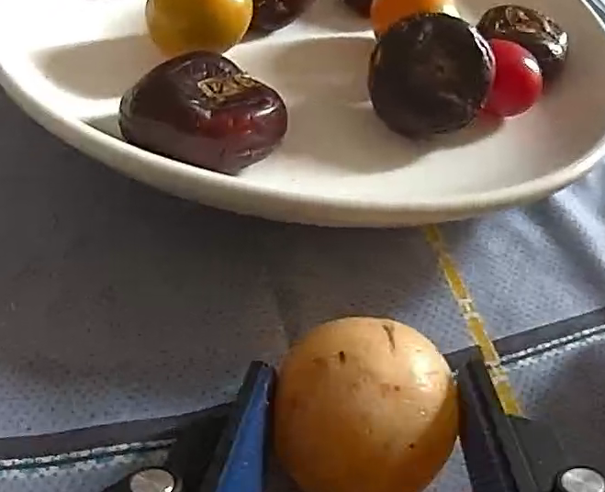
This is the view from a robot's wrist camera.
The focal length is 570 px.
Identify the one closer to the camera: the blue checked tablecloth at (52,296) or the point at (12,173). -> The blue checked tablecloth at (52,296).
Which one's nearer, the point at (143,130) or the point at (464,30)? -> The point at (143,130).
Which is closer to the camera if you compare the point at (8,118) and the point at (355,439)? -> The point at (355,439).
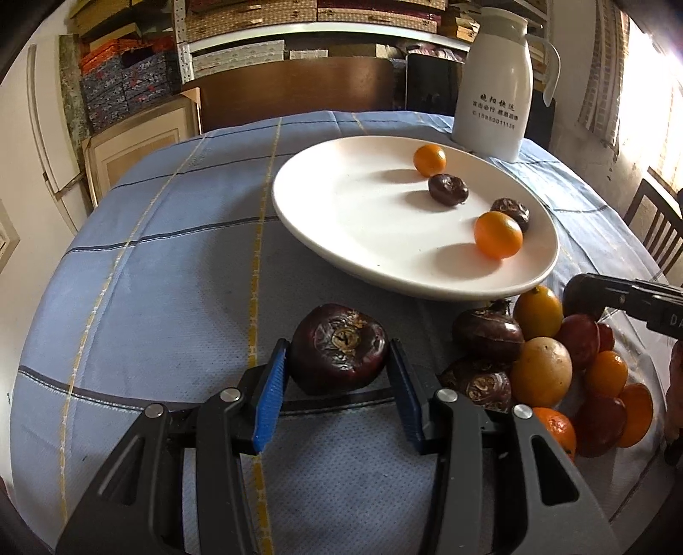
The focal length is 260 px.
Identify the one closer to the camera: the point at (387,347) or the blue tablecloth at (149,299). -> The point at (387,347).
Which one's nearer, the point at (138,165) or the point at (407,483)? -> The point at (407,483).
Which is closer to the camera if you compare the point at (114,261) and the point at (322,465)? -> The point at (322,465).
